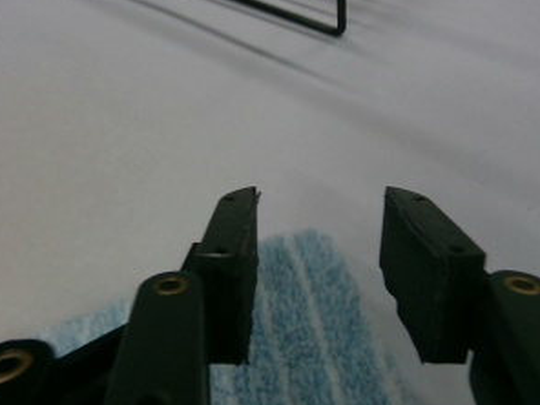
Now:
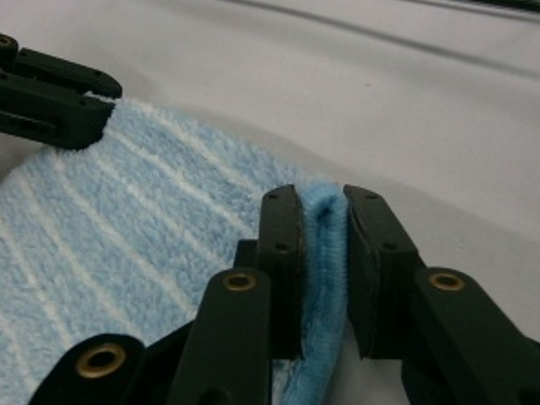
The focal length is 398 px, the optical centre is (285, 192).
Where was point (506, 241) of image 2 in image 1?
[275, 180]
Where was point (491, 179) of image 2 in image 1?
[275, 141]
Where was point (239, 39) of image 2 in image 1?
[118, 26]
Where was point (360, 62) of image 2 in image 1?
[207, 55]
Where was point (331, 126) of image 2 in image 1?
[177, 100]
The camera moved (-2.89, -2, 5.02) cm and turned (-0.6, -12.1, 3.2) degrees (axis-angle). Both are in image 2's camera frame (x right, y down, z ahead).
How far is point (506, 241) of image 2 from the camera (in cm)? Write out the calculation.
In image 1: (275, 180)
Lens distortion: small
With the camera's turn undone = (275, 180) rotated by (0.6, 12.1, -3.2) degrees = (359, 174)
Shift in x = 359 − 506 = -147 px
Pixels from centre = 359 − 285 = 74 px
Depth = (focal length × move right − pixels from centre × move ahead) / shift = (398 × (-2.89) − 74 × 5.02) / (-147) = (-1150.22 − 371.48) / (-147) = -1521.7 / (-147) = 10.4 cm
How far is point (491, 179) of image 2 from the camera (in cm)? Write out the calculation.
In image 1: (275, 141)
Lens distortion: small
With the camera's turn undone = (275, 141) rotated by (0.6, 12.1, -3.2) degrees = (357, 134)
Shift in x = 357 − 491 = -134 px
Pixels from centre = 357 − 285 = 72 px
Depth = (focal length × move right − pixels from centre × move ahead) / shift = (398 × (-2.89) − 72 × 5.02) / (-134) = (-1150.22 − 361.44) / (-134) = -1511.66 / (-134) = 11.3 cm
